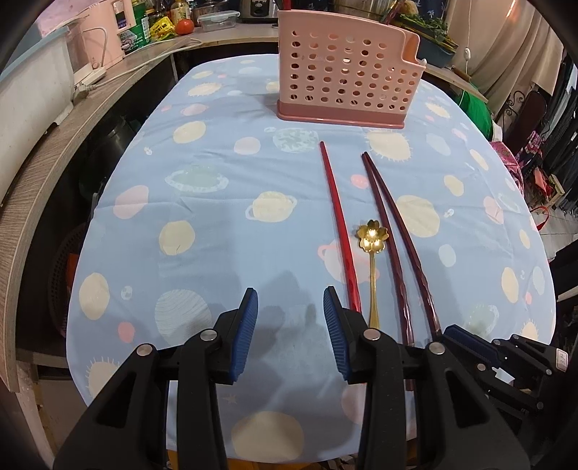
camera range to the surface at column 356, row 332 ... 8.2 centimeters
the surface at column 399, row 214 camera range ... 19.5 centimeters
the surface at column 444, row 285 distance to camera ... 16.5 centimeters
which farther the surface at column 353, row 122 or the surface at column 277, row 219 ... The surface at column 353, row 122
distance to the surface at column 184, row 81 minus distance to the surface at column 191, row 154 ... 11.6 centimeters
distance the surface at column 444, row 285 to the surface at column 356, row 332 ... 14.3 centimeters
